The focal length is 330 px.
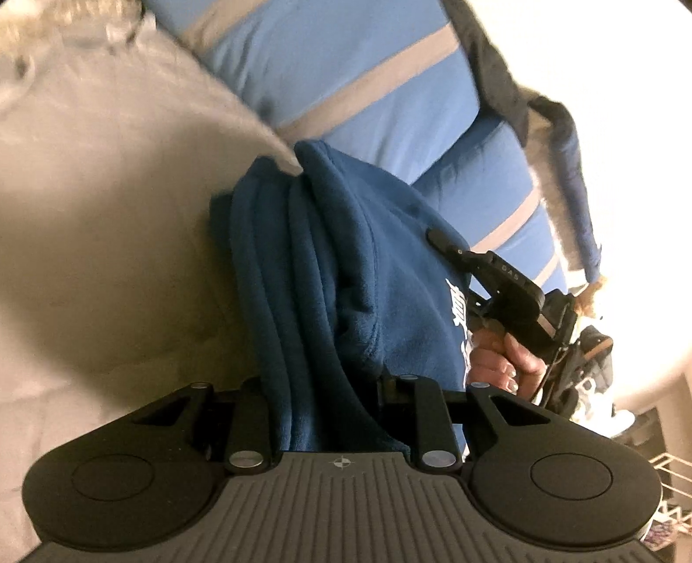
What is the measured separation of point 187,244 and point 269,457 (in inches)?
8.46

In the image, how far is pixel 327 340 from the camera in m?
0.10

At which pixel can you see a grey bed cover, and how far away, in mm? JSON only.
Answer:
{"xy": [82, 241], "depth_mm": 155}

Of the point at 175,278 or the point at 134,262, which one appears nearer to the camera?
the point at 134,262

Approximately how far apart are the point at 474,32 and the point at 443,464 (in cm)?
57.4

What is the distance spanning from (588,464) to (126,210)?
0.900ft

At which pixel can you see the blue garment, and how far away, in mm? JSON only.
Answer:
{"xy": [327, 268], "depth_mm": 119}

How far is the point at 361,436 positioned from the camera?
96 millimetres

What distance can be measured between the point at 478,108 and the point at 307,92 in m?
0.31

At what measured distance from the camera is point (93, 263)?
0.520 ft

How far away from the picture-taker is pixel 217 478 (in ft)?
0.17

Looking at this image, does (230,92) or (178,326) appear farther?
(230,92)

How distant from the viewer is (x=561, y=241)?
2.496ft

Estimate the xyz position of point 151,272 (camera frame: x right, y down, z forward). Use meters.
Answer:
(-0.136, -0.007, 0.196)

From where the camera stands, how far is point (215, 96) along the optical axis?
0.33 m

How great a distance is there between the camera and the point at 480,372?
30.7 centimetres

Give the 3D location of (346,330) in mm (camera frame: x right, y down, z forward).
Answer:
(0, 17, 111)

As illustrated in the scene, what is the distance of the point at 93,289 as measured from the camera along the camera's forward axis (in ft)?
0.50

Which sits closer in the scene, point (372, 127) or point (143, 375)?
point (143, 375)
